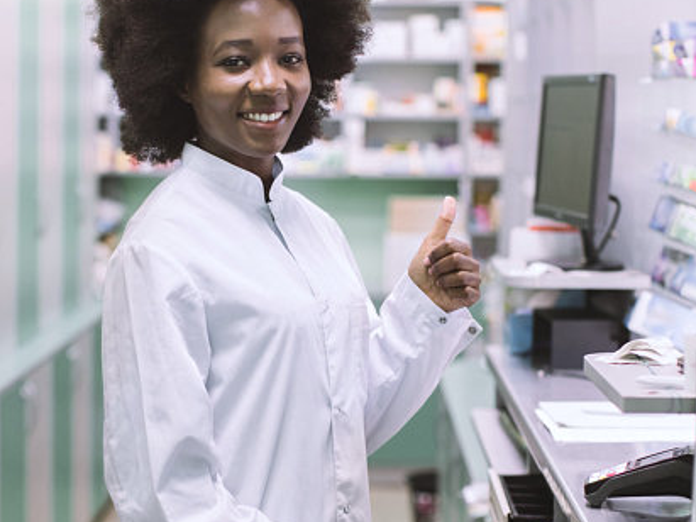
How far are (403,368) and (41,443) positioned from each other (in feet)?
9.53

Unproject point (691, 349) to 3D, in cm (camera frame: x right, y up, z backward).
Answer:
(46, -12, -185)

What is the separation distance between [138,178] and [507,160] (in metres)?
2.11

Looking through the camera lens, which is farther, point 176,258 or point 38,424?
point 38,424

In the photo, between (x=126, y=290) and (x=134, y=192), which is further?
(x=134, y=192)

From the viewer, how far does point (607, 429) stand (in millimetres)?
2637

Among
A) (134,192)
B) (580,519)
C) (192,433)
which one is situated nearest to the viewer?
(192,433)

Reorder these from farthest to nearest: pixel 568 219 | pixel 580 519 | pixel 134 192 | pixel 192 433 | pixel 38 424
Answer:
pixel 134 192 > pixel 38 424 > pixel 568 219 > pixel 580 519 > pixel 192 433

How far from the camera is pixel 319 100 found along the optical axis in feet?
7.43

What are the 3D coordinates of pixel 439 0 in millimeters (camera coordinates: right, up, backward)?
(441, 1259, -6685)

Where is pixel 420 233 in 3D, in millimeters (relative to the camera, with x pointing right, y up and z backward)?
(361, 138, -6831)

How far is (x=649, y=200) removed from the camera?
380 centimetres

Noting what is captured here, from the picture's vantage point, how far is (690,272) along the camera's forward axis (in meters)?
3.36

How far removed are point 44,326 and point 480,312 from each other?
7.50 ft

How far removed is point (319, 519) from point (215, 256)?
0.37m

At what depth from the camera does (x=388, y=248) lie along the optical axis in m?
6.80

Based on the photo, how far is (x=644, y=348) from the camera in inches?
80.7

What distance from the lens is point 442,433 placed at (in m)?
5.03

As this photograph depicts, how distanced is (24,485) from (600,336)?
6.43 ft

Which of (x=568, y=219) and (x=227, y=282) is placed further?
(x=568, y=219)

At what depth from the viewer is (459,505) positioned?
160 inches

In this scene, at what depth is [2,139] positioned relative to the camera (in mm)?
4664

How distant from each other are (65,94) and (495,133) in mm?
2353
